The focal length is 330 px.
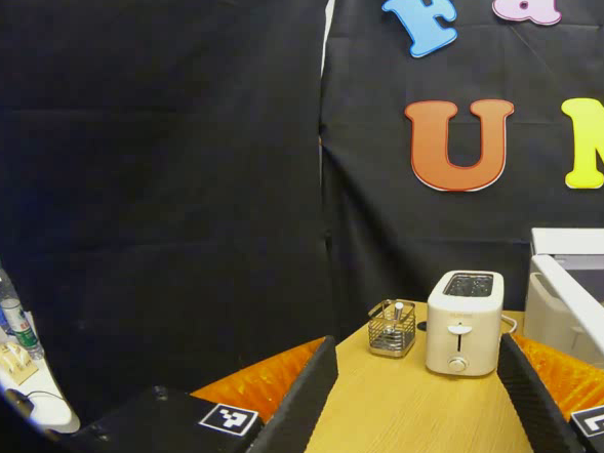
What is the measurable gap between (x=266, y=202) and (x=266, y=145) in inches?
6.71

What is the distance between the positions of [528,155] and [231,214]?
791 millimetres

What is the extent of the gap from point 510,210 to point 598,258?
450 mm

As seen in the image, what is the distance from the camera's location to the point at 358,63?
2.998ft

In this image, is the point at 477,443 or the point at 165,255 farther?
the point at 165,255

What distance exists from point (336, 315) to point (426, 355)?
0.59 m

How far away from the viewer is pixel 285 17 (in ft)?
2.64

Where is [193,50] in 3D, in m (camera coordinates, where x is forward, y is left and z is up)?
(0.681, 0.316, 0.459)

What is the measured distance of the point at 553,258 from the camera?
356 millimetres

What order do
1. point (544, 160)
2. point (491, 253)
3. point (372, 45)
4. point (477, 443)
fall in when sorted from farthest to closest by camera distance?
point (372, 45), point (491, 253), point (544, 160), point (477, 443)

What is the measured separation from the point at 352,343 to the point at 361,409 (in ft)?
0.73

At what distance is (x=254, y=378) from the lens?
0.12 meters

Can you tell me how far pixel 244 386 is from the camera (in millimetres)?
110

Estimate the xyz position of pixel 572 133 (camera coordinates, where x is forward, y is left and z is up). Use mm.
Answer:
(598, -678, 275)

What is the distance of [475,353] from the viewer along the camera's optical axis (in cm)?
43.0

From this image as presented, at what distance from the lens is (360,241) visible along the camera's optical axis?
0.99 metres

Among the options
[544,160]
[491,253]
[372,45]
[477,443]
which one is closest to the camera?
[477,443]

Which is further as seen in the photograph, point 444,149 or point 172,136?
point 444,149

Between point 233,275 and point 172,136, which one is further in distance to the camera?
point 233,275

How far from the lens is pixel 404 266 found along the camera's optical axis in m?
0.93

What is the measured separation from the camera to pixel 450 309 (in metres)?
0.44

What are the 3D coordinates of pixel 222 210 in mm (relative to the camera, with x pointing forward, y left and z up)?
(808, 203, 40)

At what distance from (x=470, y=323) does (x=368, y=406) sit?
215mm
